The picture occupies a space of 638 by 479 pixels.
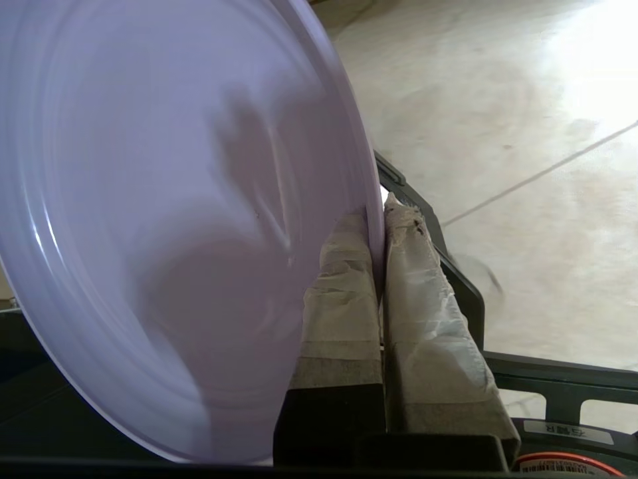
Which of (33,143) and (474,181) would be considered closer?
(33,143)

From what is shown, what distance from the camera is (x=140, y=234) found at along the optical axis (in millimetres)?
194

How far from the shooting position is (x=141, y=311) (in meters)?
0.200

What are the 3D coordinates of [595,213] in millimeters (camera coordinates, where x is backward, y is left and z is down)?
(-578, -388, -37)

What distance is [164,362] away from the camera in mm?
198

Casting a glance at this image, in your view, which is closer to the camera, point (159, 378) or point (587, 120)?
point (159, 378)

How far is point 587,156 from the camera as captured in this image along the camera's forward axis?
0.561 m

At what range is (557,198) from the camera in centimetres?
58.9

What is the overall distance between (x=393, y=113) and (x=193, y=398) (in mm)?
541

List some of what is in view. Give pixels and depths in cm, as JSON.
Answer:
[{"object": "pale tiled floor", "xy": [577, 166], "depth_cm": 56.9}, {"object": "lilac plate", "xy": [167, 219], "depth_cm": 18.9}]

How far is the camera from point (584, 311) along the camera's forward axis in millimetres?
620

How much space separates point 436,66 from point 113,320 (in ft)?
1.807

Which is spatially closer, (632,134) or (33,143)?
(33,143)

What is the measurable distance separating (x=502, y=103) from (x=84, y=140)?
0.551 meters

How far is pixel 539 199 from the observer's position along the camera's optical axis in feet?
1.964

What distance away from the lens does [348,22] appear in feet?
2.030

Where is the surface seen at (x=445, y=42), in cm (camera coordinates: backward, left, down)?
(-58.2, -17.5, -27.3)

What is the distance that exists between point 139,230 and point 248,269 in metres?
0.054
